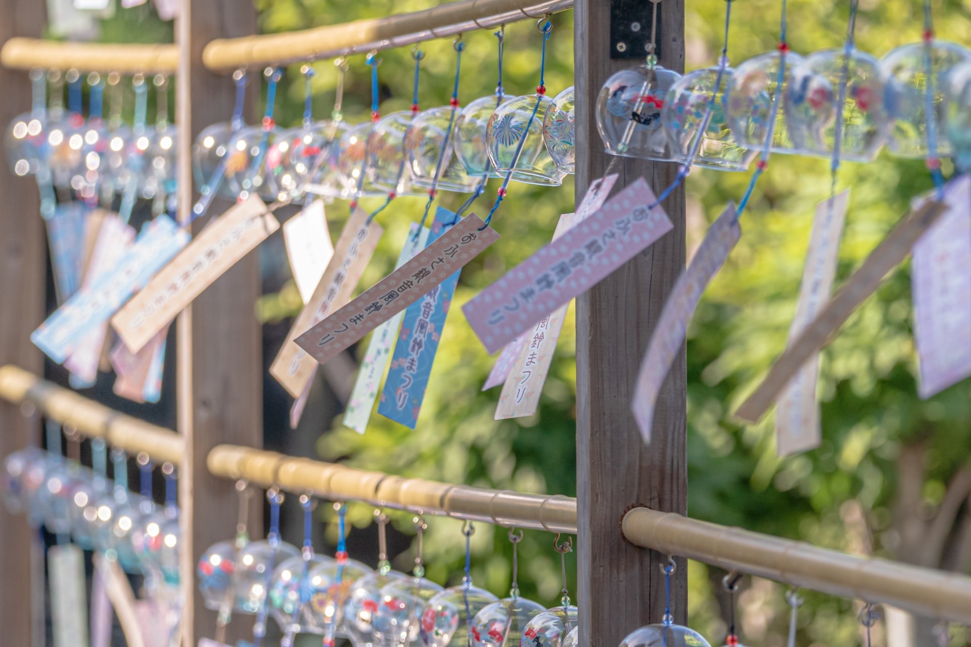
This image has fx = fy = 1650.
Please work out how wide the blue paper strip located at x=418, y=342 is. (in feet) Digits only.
0.1
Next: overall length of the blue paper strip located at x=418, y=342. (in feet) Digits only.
0.6
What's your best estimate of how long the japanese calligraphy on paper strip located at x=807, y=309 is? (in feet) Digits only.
0.5
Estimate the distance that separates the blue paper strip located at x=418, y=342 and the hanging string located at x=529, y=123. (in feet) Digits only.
0.6
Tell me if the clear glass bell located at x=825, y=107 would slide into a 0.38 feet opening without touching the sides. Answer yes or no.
Yes.
